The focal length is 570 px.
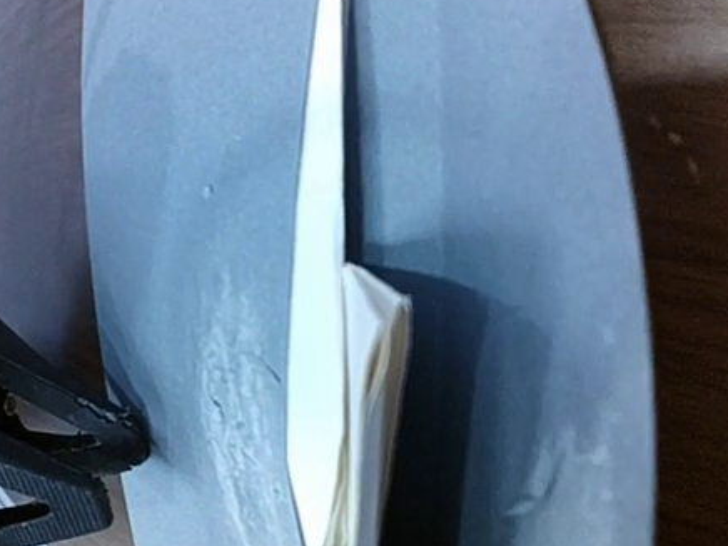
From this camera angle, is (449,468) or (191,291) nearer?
(449,468)

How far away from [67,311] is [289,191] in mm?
109

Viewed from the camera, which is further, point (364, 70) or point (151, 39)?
point (151, 39)

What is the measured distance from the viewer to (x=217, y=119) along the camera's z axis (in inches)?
4.14

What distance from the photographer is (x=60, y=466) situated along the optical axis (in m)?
0.114

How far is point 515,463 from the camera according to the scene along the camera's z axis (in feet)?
0.252

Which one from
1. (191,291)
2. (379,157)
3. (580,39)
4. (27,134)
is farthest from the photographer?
(27,134)

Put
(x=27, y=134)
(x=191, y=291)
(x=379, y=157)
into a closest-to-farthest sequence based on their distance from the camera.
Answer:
(x=379, y=157) < (x=191, y=291) < (x=27, y=134)

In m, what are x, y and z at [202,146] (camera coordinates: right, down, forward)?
(-0.032, -0.026, 0.109)

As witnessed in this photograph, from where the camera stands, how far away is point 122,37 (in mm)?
125

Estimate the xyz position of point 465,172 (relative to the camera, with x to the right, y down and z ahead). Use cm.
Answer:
(1.4, -1.4, 7.6)

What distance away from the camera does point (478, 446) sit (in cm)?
8.0

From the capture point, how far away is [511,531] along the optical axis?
0.255 feet

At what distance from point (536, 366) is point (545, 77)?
0.125ft

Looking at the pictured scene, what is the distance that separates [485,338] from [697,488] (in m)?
0.036

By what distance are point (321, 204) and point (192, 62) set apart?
4.7 cm

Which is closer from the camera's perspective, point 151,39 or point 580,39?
point 580,39

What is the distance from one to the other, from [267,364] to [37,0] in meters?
0.157

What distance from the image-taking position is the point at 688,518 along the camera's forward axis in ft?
0.204

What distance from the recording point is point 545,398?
0.242 feet

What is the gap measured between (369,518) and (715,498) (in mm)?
49

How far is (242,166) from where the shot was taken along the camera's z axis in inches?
4.02

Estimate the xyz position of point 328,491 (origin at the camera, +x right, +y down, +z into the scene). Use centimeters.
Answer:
(-0.6, 3.9, 9.5)
